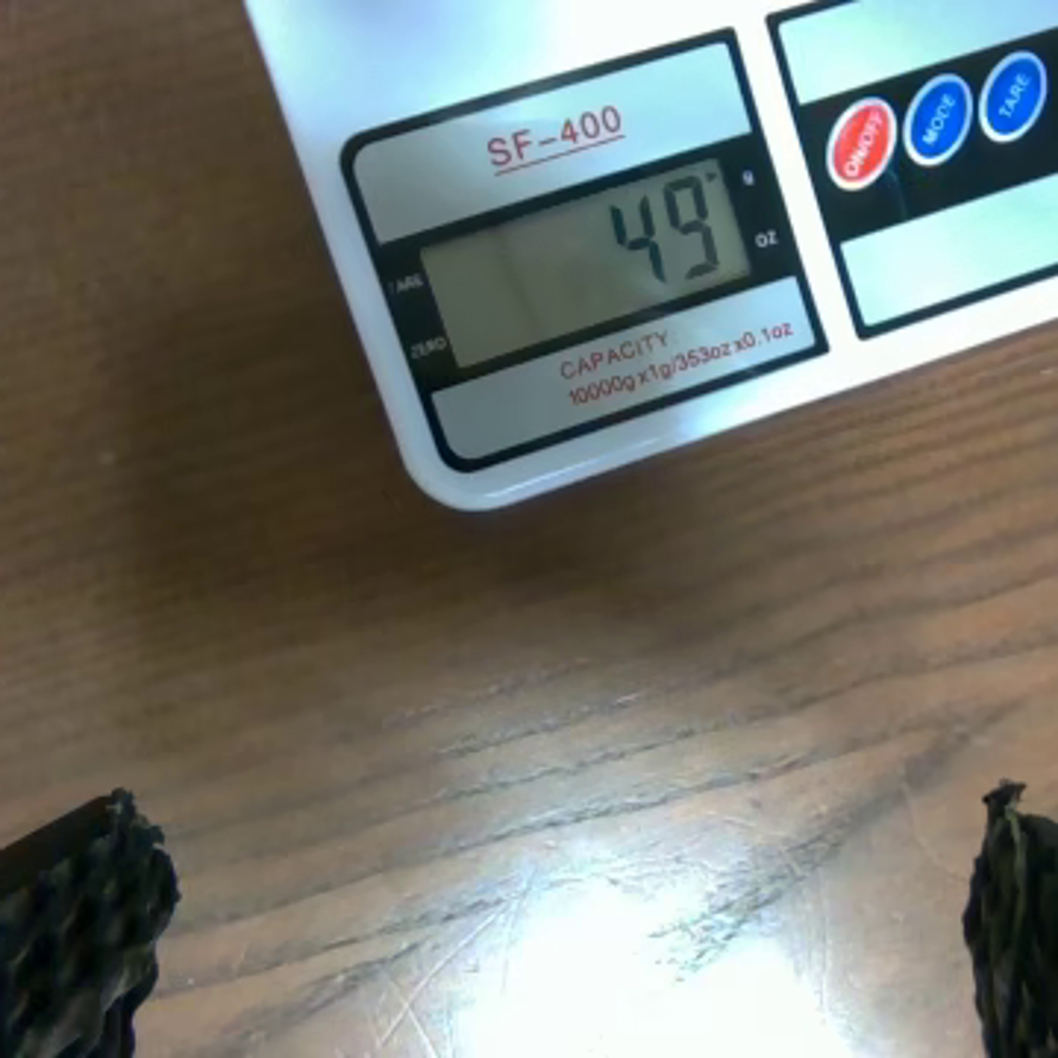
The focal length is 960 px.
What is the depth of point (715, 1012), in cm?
16.9
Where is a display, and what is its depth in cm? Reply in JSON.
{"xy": [633, 248], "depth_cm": 15.4}
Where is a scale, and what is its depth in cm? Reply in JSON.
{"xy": [683, 210], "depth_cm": 15.4}
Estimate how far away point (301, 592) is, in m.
0.163
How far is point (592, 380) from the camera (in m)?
0.155
